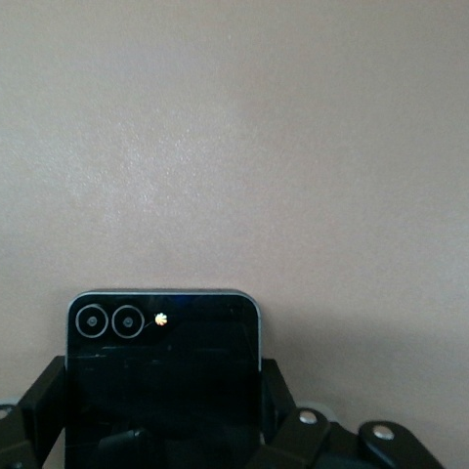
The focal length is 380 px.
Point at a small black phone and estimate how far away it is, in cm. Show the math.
Position in the image: (163, 363)
Endpoints: (67, 379), (259, 379)
Size in pixels = 259 − 67 = 192 px
Actual size ≈ 7.1 cm
Depth = focal length × actual size / size in pixels = 380 × 7.1 / 192 = 14.1 cm
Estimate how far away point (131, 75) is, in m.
0.166
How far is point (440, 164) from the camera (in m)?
0.156
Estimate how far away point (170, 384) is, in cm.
13.9
